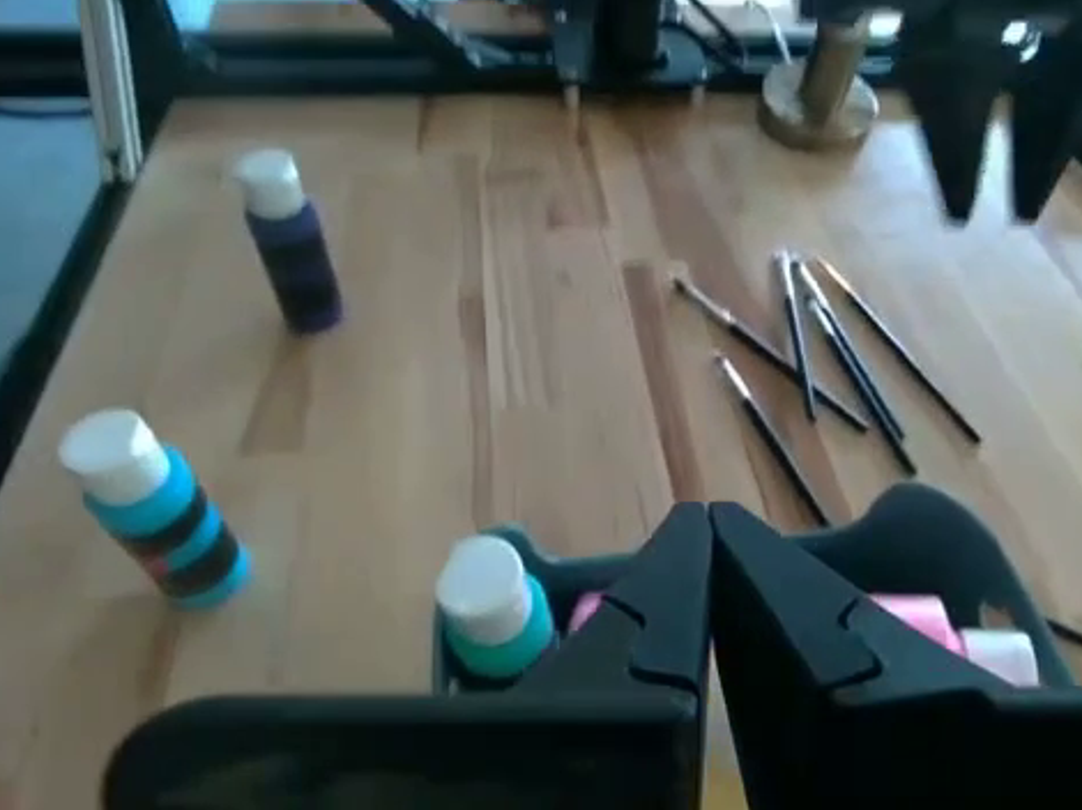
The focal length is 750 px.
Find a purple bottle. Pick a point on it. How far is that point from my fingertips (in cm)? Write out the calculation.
Where the fingertips would meet: pixel (720, 527), depth ≈ 10.9 cm
Purple bottle: pixel (282, 219), depth ≈ 37.1 cm
Forward = object depth − fingertip depth = 37.1 − 10.9 = 26.2 cm
Right of the fingertips ≈ -19.4 cm
Down from the fingertips ≈ -10.9 cm
Straight-line distance = √(forward² + right² + down²) = √(26.2² + (-19.4)² + (-10.9)²) = 34.4 cm
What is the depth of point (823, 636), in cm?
6.6
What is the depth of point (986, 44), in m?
0.272
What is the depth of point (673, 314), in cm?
46.1
